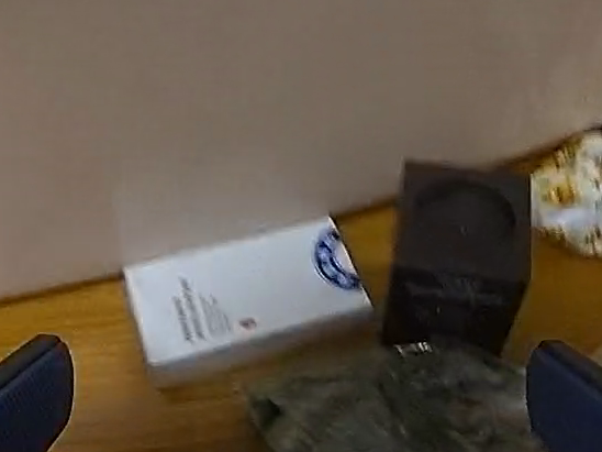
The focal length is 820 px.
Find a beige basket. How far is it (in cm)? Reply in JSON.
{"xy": [181, 52], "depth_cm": 16.4}
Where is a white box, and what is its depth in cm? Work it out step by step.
Pixel: (247, 312)
Edge pixels: (137, 330), (354, 268)
Size in the image = sqrt((354 - 137)**2 + (330 - 268)**2) = 226 px
Real size ~ 5.9 cm
Depth = focal length * real size / size in the image = 820 * 5.9 / 226 = 21.4 cm
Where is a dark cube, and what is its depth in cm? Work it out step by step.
Pixel: (458, 255)
Edge pixels: (454, 336), (468, 168)
Size in the image = sqrt((468 - 454)**2 + (336 - 168)**2) = 169 px
Real size ~ 4.1 cm
Depth = focal length * real size / size in the image = 820 * 4.1 / 169 = 19.9 cm
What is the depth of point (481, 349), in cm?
19.3
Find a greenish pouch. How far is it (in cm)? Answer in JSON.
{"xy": [401, 442], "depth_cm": 16.5}
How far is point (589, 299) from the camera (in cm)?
22.1
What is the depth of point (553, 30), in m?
0.202
